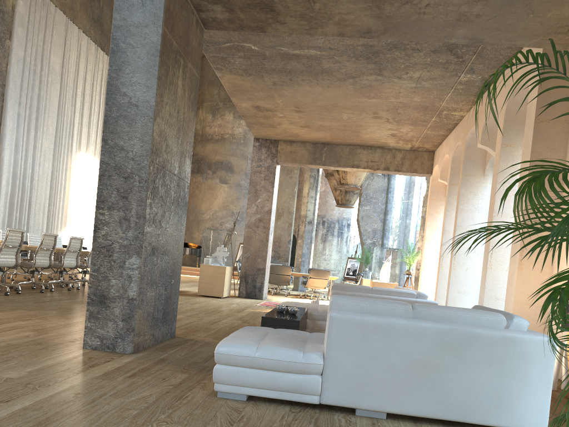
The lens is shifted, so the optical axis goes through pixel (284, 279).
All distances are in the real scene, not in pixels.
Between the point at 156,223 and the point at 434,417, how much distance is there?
9.28 ft

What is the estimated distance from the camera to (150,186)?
413cm

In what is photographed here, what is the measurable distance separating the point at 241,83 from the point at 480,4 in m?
4.79

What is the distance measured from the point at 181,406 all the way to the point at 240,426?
0.44m

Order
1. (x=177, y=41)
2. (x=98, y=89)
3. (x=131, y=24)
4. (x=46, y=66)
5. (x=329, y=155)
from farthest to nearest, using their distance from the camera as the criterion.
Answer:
(x=98, y=89) → (x=46, y=66) → (x=329, y=155) → (x=177, y=41) → (x=131, y=24)

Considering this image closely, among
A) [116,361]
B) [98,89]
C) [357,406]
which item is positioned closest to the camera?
[357,406]

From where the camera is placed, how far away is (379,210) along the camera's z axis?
58.4 feet

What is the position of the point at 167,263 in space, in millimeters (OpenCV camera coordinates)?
(-1140, -153, 4758)

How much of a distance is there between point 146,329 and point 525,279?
4113 mm

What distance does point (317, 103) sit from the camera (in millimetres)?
8808

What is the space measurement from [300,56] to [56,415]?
19.8 feet

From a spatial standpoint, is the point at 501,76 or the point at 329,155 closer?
the point at 501,76

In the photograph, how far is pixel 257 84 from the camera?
8.20 meters

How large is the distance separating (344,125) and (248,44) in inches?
147

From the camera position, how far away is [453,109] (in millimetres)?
8414

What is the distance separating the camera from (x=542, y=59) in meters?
1.78

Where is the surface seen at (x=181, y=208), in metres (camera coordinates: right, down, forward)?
(-1.05, -0.73, 5.02)

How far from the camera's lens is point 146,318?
14.3ft

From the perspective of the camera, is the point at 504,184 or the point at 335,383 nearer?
the point at 335,383

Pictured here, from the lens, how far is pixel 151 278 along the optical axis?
4.38 meters

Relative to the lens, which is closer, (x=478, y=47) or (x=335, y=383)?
(x=335, y=383)

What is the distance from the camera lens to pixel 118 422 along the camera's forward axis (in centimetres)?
247

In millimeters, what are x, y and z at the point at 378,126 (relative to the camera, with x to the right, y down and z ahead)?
(1894, -3076, 9818)
